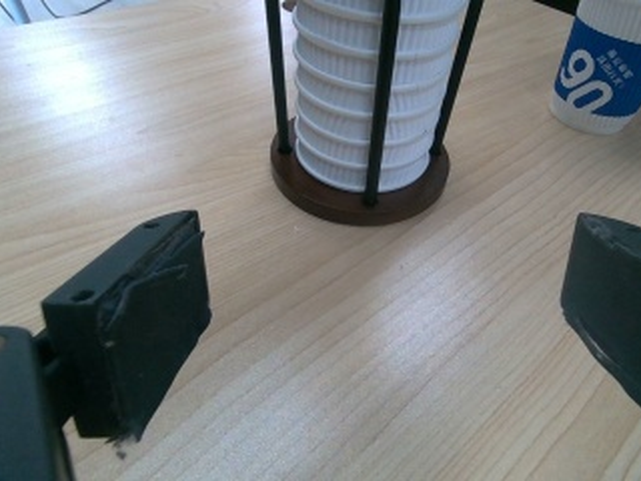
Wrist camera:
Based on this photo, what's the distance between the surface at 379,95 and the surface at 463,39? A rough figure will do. 7 cm.
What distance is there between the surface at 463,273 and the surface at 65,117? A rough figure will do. 27 cm.
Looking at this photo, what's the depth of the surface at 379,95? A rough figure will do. 18 cm.
